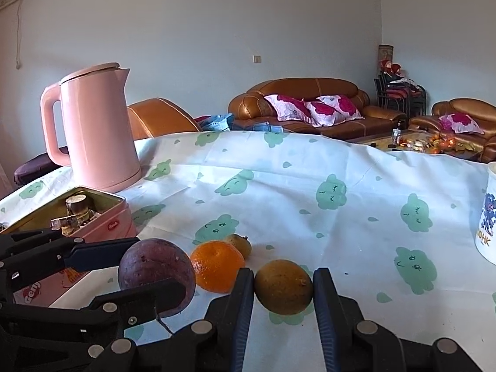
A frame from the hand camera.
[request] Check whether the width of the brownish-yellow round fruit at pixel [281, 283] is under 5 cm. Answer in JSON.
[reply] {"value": true}
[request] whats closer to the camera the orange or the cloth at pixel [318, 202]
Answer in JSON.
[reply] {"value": "orange"}
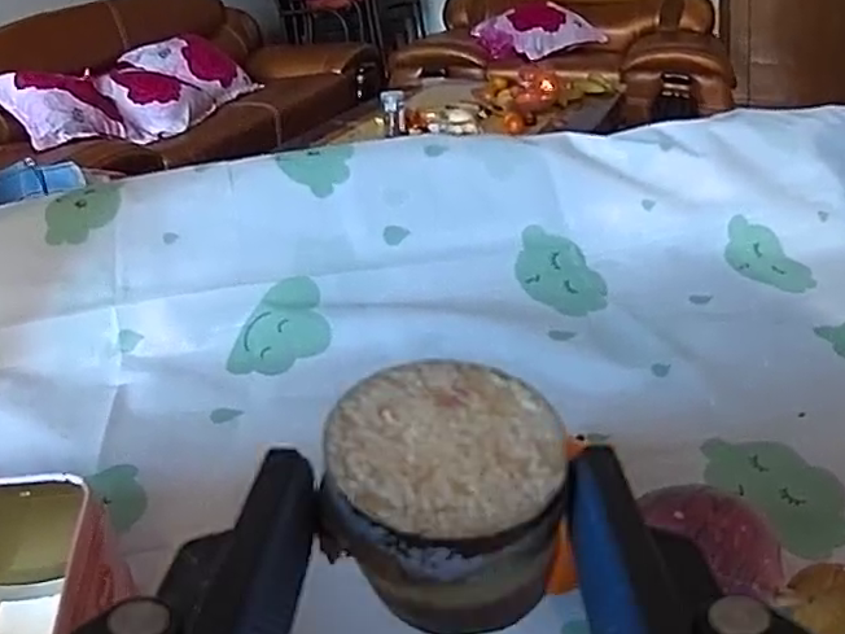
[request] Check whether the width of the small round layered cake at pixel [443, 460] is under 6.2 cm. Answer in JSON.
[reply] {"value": true}
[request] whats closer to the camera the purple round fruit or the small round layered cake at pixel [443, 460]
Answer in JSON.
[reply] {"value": "small round layered cake"}
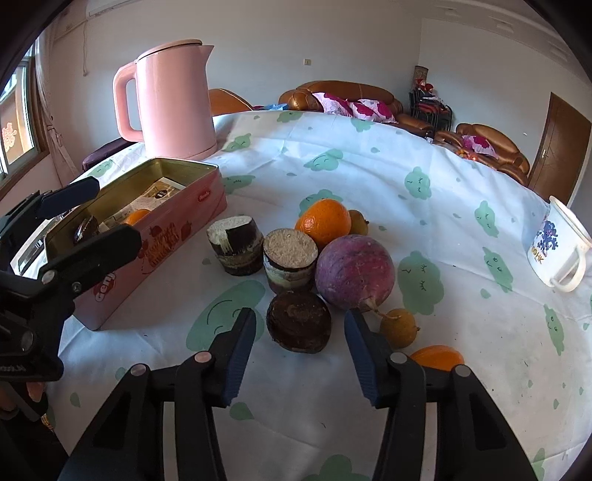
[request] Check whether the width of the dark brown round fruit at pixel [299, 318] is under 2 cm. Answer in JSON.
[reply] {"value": false}
